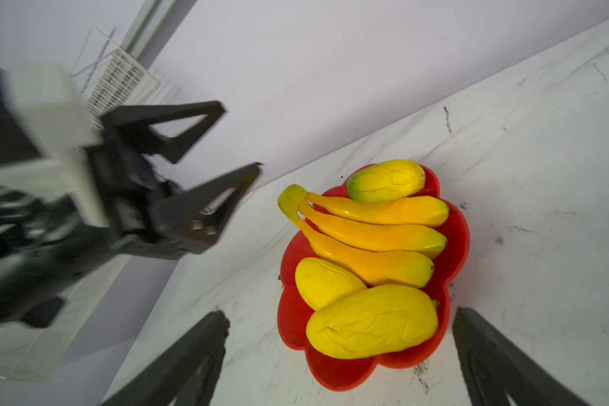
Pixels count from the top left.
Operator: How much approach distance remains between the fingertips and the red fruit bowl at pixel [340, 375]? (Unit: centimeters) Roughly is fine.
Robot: about 6 centimeters
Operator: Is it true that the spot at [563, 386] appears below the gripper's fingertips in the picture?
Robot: yes
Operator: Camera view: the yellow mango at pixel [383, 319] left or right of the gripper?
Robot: right
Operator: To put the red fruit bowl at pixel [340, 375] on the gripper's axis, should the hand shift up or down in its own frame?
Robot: down
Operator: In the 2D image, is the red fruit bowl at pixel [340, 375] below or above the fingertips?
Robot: below
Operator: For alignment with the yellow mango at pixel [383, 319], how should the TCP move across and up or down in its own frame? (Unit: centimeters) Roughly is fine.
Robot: 4 centimeters to the right, then 10 centimeters down
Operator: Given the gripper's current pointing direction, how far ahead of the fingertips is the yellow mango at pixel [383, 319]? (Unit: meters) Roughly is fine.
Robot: about 0.07 meters
